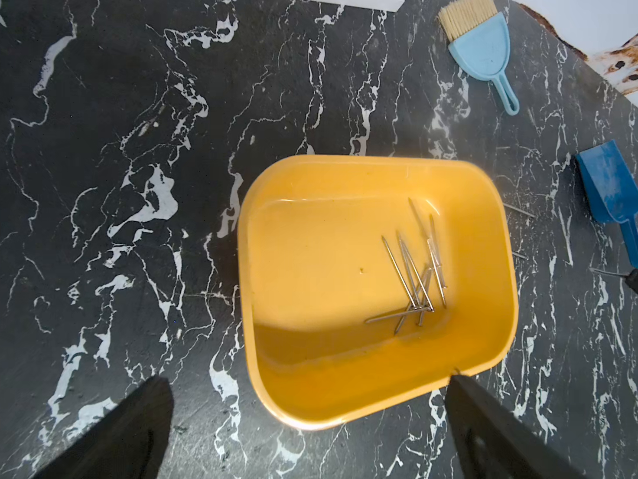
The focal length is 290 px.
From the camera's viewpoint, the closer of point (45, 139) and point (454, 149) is point (45, 139).
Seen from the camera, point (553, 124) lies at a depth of seventeen inches.
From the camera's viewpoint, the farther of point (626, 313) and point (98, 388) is point (626, 313).
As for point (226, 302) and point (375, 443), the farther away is point (375, 443).
